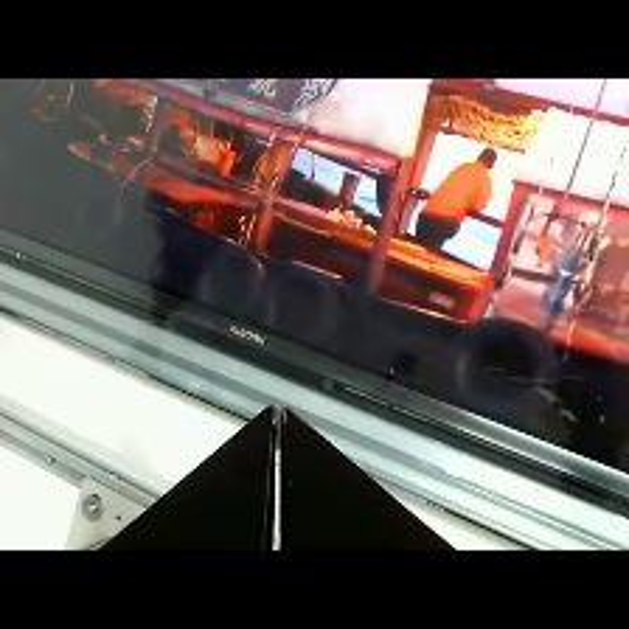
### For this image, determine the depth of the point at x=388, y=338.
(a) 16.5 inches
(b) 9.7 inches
a

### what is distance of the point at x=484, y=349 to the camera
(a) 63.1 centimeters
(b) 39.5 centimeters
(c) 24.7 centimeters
b

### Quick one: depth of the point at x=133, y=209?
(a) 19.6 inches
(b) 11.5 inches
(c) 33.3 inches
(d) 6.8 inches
a

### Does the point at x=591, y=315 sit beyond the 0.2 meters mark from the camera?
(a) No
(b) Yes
b

